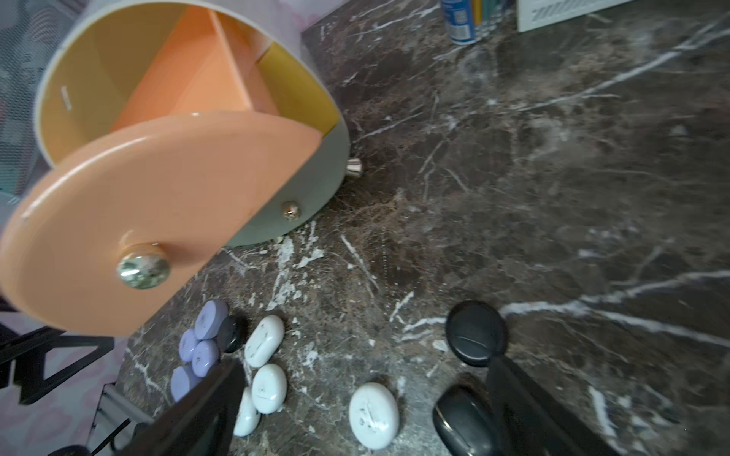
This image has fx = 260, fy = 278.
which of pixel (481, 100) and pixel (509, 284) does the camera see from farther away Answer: Pixel (481, 100).
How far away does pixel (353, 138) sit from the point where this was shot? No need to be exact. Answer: 37 centimeters.
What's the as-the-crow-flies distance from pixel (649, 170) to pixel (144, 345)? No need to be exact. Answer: 80 centimeters.
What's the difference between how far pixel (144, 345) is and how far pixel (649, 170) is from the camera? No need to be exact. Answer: 34 centimeters.
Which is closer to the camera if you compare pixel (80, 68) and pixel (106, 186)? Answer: Pixel (106, 186).
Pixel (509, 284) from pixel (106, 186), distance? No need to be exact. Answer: 27 centimeters.
